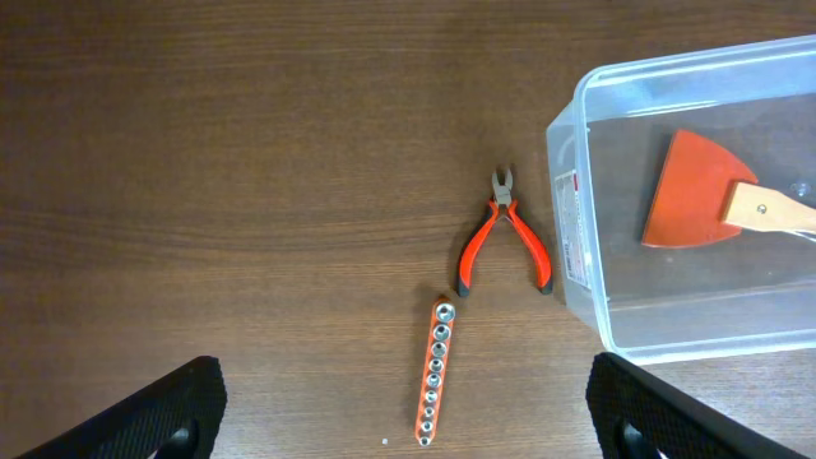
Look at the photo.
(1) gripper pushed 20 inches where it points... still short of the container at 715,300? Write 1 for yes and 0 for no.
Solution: 0
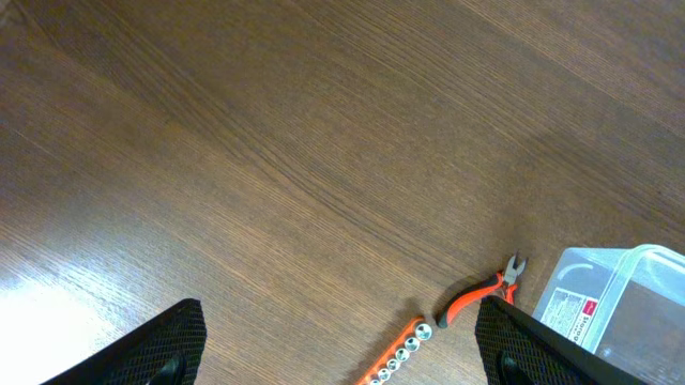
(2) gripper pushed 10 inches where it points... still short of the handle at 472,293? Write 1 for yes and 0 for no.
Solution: 0
